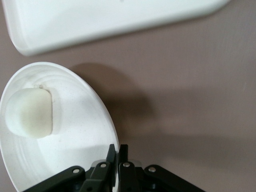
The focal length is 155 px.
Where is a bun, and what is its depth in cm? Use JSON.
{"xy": [30, 113], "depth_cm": 19.7}
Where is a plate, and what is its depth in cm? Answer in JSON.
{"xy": [72, 160], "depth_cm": 20.0}
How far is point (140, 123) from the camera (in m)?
0.185
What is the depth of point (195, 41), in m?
0.148
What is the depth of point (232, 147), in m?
0.149
